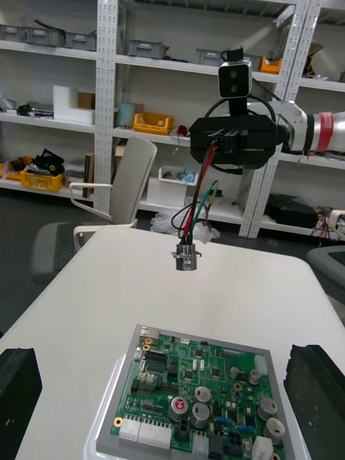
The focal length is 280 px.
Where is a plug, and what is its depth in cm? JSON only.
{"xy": [186, 257], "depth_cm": 31.7}
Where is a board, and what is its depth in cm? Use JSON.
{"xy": [158, 374], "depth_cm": 33.8}
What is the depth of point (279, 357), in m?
0.577
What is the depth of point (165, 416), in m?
0.294
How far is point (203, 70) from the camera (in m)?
2.258
